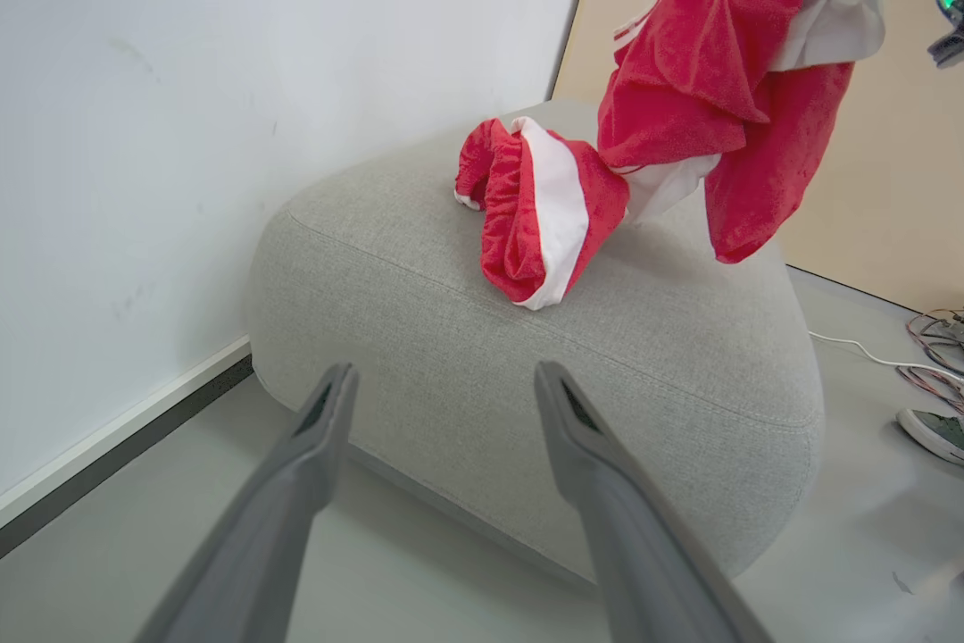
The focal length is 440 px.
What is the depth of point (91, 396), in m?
0.462
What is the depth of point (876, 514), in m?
0.659
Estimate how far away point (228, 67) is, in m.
0.449
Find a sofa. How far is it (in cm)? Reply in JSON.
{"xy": [444, 340], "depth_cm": 37.0}
